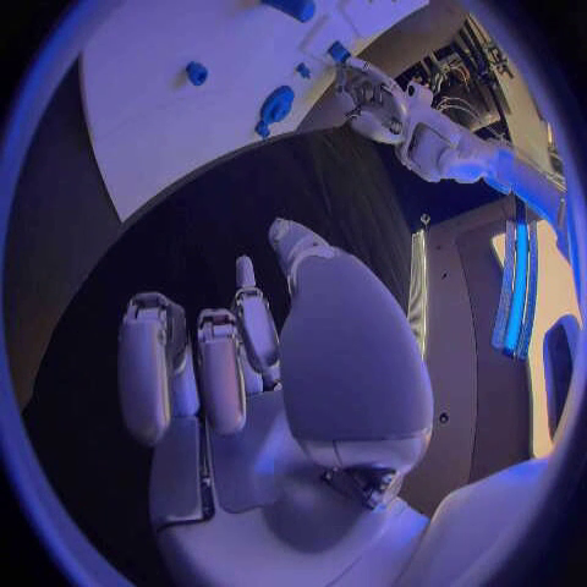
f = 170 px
Work out which of the surface at (x=218, y=151) and the surface at (x=416, y=203) is closer to the camera.
surface at (x=218, y=151)
For the surface at (x=239, y=115) and the surface at (x=428, y=258), which is farther from the camera?
surface at (x=428, y=258)
Judging from the image, how far is the surface at (x=246, y=119) from the surface at (x=428, y=258)? Use cm. Digits only.
263.1
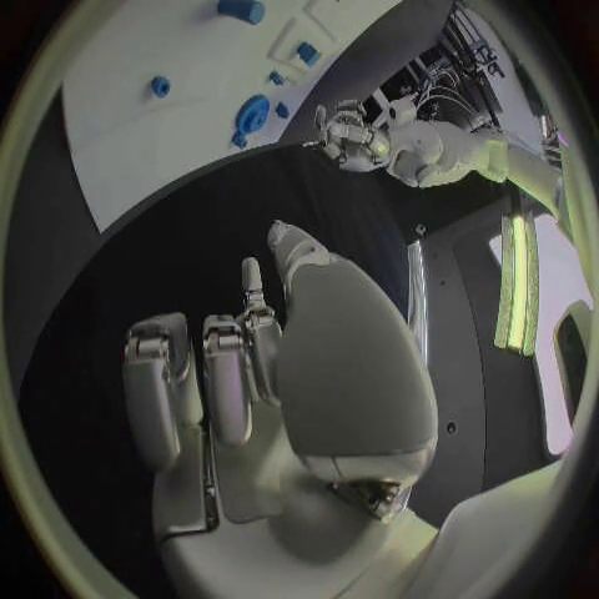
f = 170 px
Work out which of the surface at (x=277, y=125) and the surface at (x=167, y=182) is closer to the camera.
surface at (x=167, y=182)
For the surface at (x=270, y=129) and the surface at (x=160, y=167), which is farther from the camera?
surface at (x=270, y=129)
Judging from the image, how far is the surface at (x=271, y=116) from the surface at (x=270, y=129)? Use cm. Digits only.
3.9
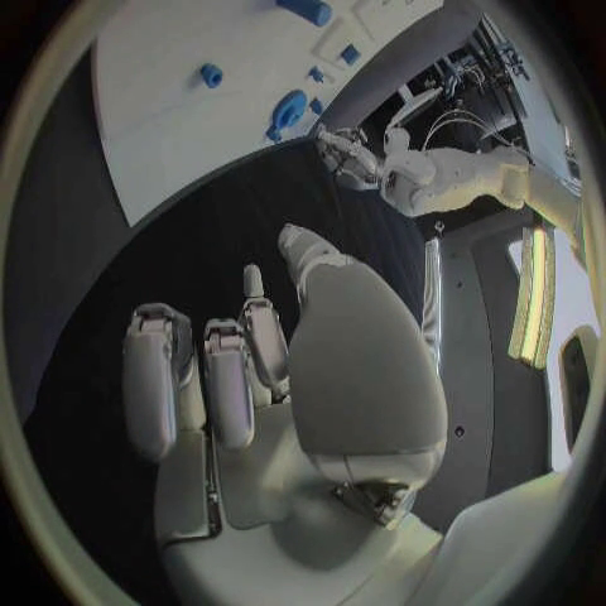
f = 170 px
Work out which of the surface at (x=260, y=125) and the surface at (x=212, y=135) is closer to the camera.
surface at (x=212, y=135)
For the surface at (x=273, y=124) and the surface at (x=164, y=164), which is farther from the camera?
surface at (x=273, y=124)
Judging from the image, how far is the surface at (x=164, y=164) from the surface at (x=437, y=220)? Use cm. Digits only.
325.4
